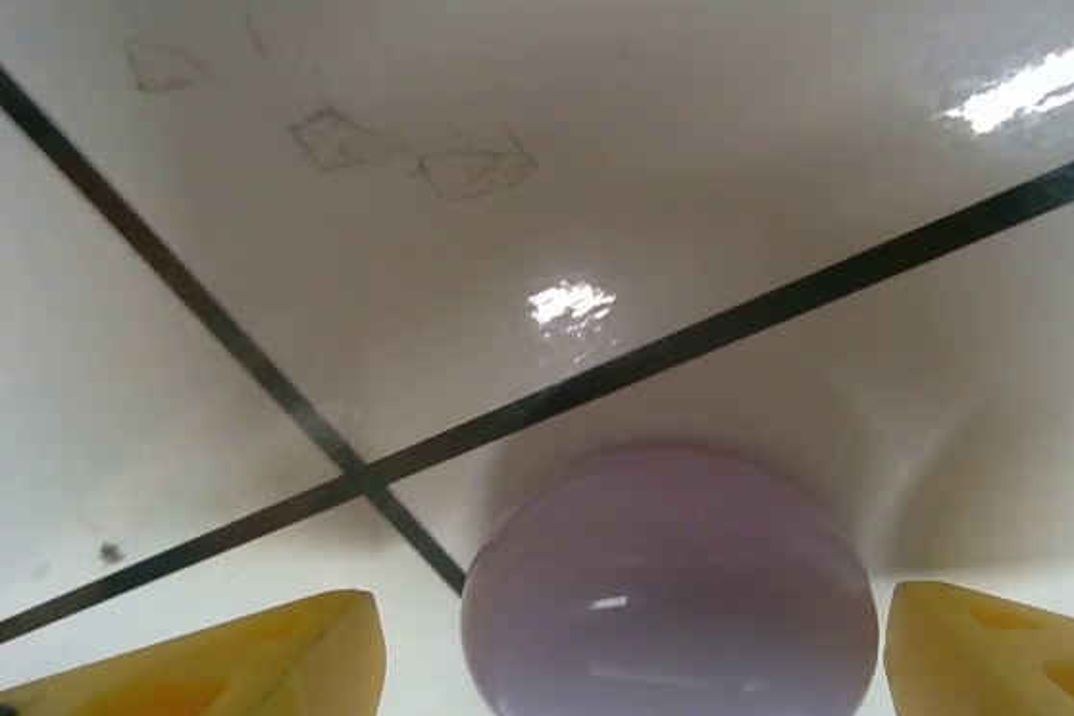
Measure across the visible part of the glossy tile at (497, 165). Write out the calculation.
Physical span ~ 9.5 cm
Edges: (101, 165), (1059, 165)
Span in pixels = 1059 - 101 = 958 px
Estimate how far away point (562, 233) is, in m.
0.078
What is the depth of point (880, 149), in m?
0.071
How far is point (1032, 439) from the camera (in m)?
0.088
